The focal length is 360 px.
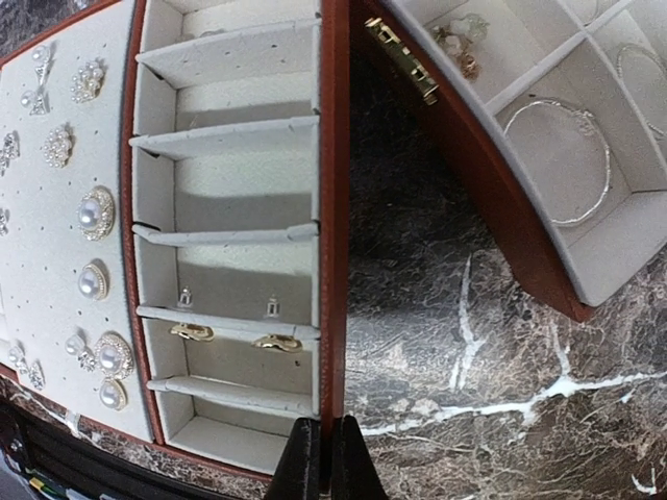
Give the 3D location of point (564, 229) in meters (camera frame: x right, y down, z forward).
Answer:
(0.124, -0.011, 0.155)

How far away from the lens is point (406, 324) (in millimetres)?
172

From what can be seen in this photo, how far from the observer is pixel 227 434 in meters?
0.096

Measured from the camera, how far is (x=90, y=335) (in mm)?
90

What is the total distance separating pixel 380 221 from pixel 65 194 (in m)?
0.133

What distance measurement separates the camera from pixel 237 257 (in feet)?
0.303

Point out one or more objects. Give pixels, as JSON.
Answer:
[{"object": "silver bangle", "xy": [568, 163]}]

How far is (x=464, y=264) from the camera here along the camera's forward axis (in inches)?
6.50

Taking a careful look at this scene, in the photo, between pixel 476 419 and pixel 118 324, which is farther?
pixel 476 419

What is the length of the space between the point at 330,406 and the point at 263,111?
0.250 feet

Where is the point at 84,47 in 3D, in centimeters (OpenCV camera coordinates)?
(-7.2, -6.2, 7.9)

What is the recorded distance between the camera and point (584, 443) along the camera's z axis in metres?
0.164

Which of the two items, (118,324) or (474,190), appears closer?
(118,324)

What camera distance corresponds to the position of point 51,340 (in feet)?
0.311

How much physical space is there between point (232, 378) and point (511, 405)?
0.158 meters

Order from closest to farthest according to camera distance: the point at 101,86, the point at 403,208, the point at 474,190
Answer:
the point at 101,86, the point at 474,190, the point at 403,208

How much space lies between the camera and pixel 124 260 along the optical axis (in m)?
0.084

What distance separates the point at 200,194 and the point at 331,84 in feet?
0.154
